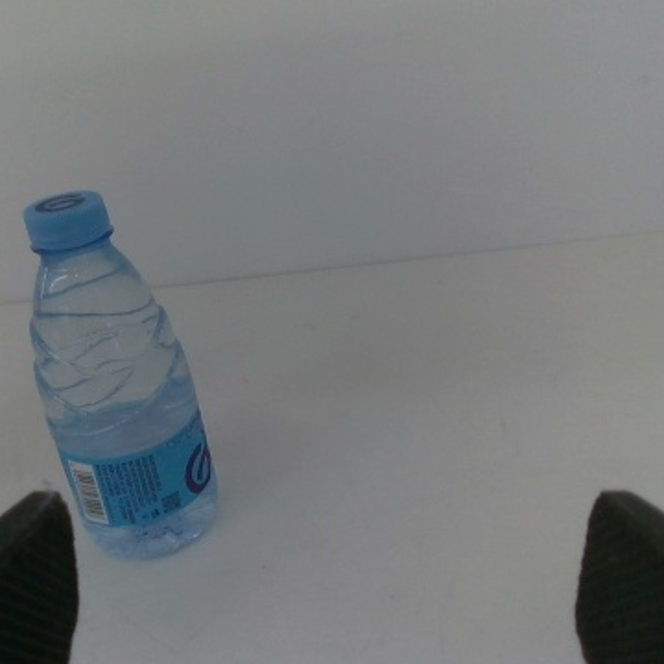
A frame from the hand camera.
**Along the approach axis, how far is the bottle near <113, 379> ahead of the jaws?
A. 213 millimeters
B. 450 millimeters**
A

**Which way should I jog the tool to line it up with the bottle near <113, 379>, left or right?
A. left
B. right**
A

